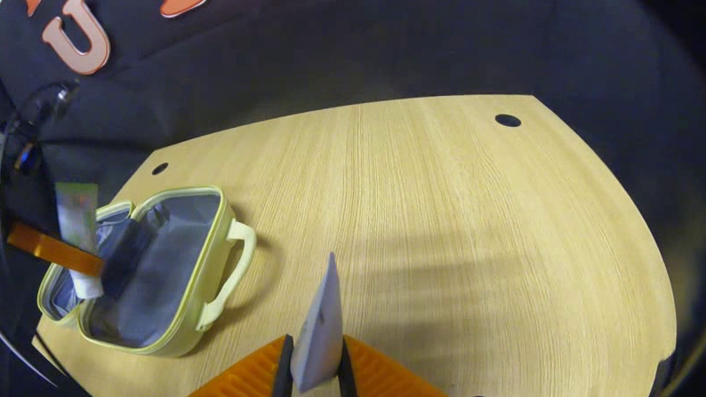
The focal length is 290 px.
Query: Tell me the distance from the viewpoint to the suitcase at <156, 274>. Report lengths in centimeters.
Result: 33.8 centimeters
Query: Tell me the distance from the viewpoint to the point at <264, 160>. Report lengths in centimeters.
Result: 55.1 centimeters
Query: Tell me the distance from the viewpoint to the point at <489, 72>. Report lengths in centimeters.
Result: 53.1 centimeters
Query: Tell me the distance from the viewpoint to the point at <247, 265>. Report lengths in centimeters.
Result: 29.5 centimeters
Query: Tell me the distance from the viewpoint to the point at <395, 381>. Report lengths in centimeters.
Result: 9.2 centimeters
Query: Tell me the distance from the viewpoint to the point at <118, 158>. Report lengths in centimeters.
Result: 64.8 centimeters
